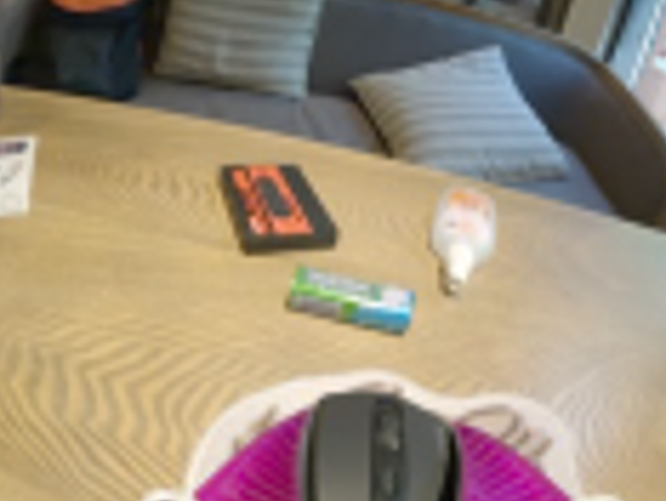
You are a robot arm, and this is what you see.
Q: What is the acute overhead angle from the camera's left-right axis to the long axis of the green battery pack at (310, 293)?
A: 9°.
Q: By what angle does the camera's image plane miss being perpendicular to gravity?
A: 55°.
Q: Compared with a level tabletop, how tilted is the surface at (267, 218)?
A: 1°.
